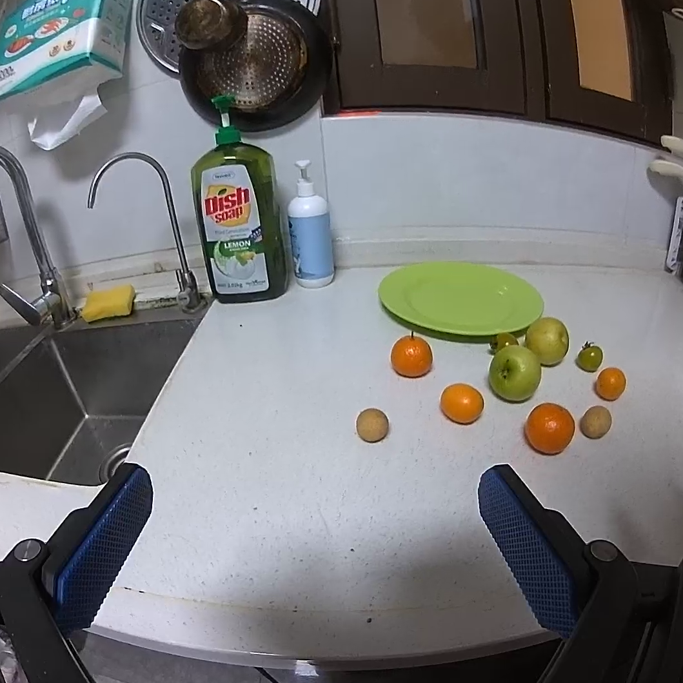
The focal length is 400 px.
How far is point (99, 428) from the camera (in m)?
0.684
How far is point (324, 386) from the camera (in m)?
0.385
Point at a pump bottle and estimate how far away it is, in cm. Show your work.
Position in the image: (311, 239)
Endpoints: (288, 226), (329, 221)
Size in pixels = √((329 − 288)² + (226 − 221)²) = 41 px
Physical size ≈ 5.8 cm
Distance from the camera = focal length × physical size ÷ size in pixels = 400 × 5.8 ÷ 41 = 56.6 cm
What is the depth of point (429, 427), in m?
0.321
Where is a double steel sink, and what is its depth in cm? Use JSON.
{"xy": [11, 407], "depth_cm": 50.5}
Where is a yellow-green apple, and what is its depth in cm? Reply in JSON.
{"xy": [546, 340], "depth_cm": 35.3}
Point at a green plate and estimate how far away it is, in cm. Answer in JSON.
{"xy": [424, 297], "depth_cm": 51.6}
